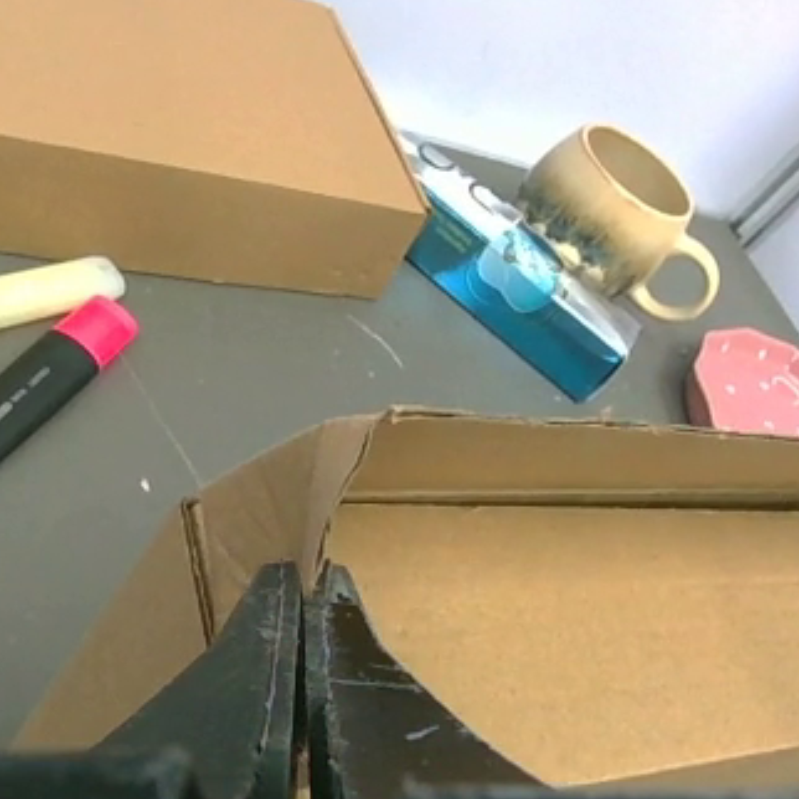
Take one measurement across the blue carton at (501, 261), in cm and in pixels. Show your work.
Actual span ≈ 5.9 cm
Edge pixels: (464, 305), (530, 228)
Span in the image = √((530 − 464)² + (305 − 228)²) = 101 px
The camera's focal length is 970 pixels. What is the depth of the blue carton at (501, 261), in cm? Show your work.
Depth = focal length × actual span / span in the image = 970 × 5.9 / 101 = 56.7 cm
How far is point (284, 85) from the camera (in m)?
0.51
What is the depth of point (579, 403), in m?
0.57
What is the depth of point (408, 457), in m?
0.19
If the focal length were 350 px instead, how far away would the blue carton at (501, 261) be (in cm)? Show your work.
Depth = focal length × actual span / span in the image = 350 × 5.9 / 101 = 20.4 cm
